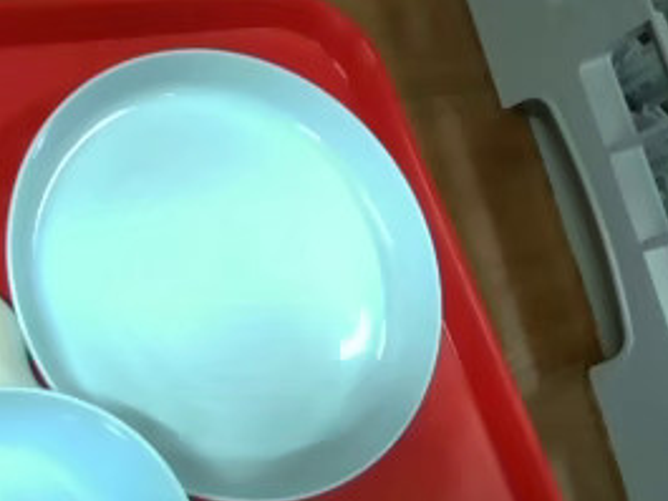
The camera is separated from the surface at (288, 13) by 391 mm.
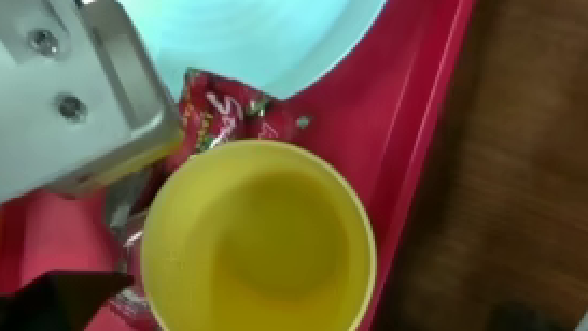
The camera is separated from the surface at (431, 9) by 310 mm.
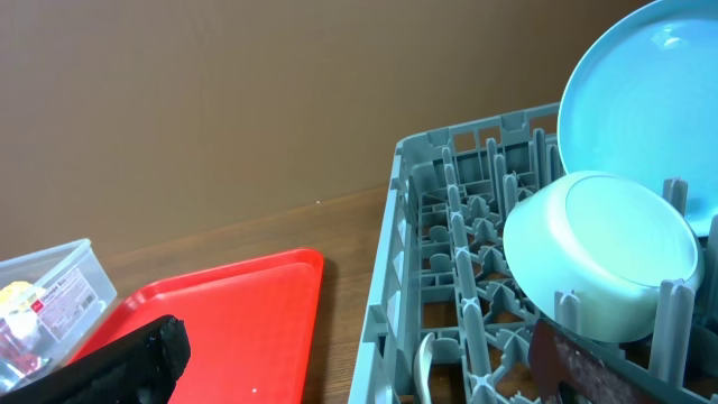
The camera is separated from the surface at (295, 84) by 559 mm.
